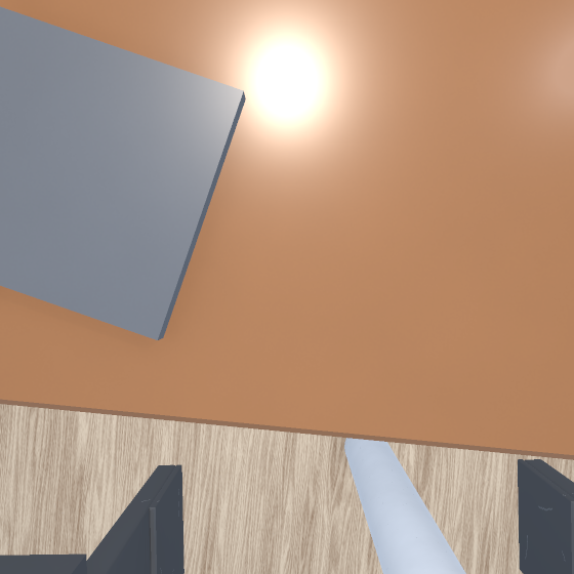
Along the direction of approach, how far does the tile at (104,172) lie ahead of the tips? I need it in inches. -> 1.4 inches.
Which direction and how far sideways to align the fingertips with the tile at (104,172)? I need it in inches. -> Left 2.6 inches.
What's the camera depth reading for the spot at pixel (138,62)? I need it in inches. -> 5.8 inches.
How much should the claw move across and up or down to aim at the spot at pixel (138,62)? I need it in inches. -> Left 2.2 inches; up 4.4 inches.
